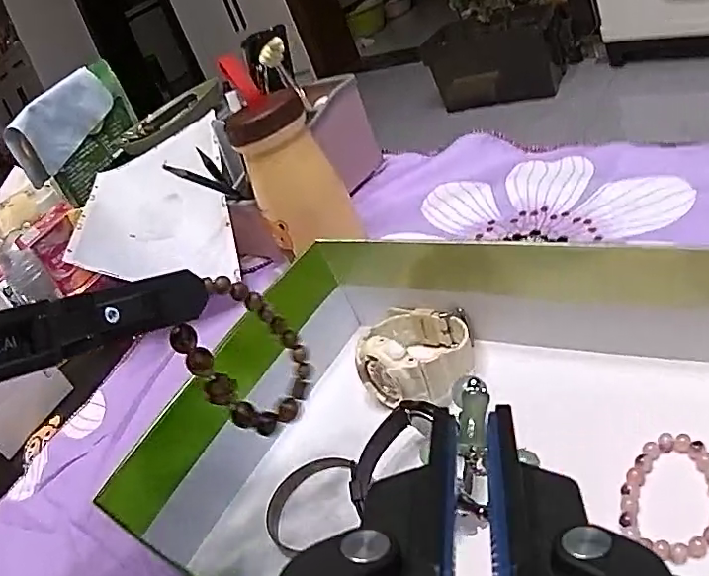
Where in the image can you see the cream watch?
(410,361)

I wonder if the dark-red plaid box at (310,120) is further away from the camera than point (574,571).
I can't find the dark-red plaid box in this picture.

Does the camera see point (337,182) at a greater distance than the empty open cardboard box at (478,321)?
There isn't an empty open cardboard box in this view.

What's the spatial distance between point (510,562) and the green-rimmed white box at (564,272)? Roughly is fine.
About 22cm apart.

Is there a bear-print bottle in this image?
yes

